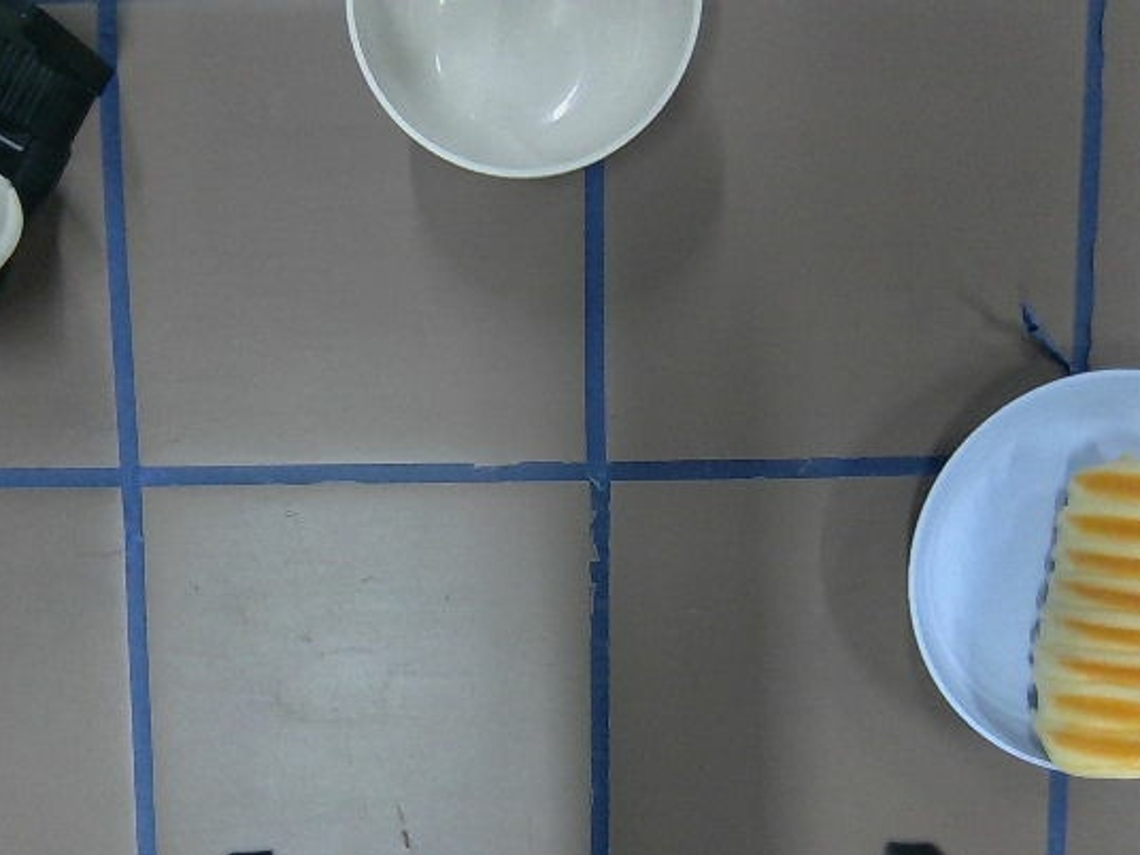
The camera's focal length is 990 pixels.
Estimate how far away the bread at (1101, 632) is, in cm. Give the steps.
Actual size ≈ 14.9 cm
Endpoints: (1101, 466), (1101, 777)
Apparent size = 777 - 466 = 311 px
Depth = focal length · actual size / apparent size = 990 · 14.9 / 311 = 47.4 cm
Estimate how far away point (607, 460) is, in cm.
50.1
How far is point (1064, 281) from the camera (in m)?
0.49
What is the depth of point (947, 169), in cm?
48.4
